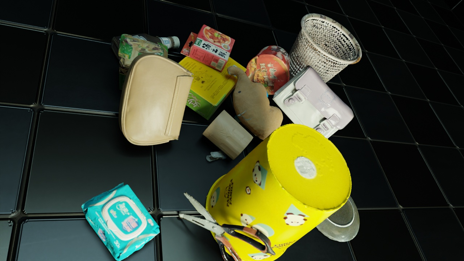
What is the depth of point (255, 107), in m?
0.872
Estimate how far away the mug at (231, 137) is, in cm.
86.7
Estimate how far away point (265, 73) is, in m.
1.000
